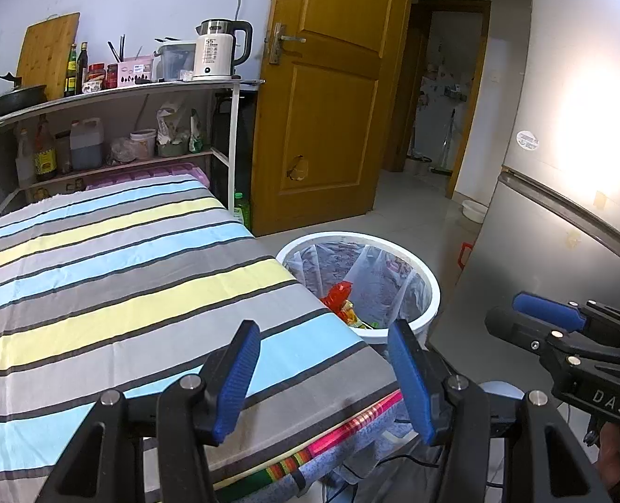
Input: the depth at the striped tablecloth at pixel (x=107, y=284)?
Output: 25.1 cm
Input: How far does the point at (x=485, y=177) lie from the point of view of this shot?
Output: 202.3 cm
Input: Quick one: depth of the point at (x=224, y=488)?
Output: 11.4 cm
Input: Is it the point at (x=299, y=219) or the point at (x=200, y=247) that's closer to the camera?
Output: The point at (x=200, y=247)
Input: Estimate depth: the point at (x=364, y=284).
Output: 51.5 cm
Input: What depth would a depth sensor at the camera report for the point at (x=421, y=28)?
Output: 210.3 cm
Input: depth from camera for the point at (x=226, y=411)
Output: 7.0 cm
